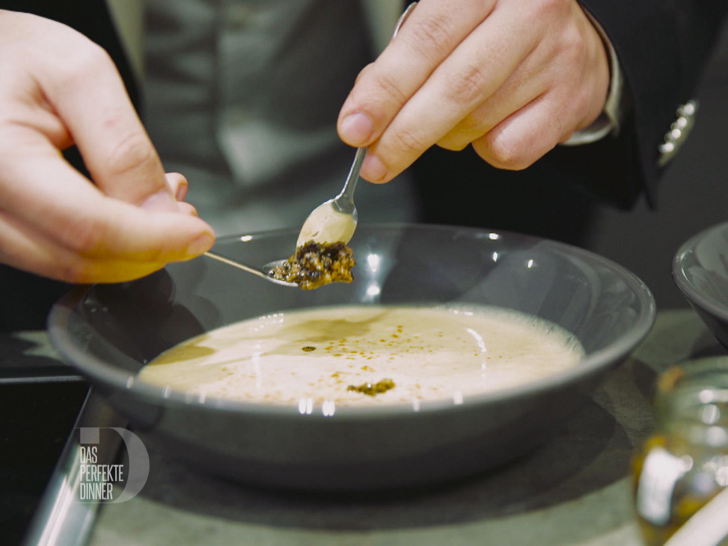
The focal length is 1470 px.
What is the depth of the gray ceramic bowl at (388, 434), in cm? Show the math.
Edges: (49, 339), (644, 339)
Real span ≈ 21.4 cm
Span in the image = 644 - 49 = 595 px
Distance = focal length × real span / span in the image = 1470 × 21.4 / 595 = 52.9 cm
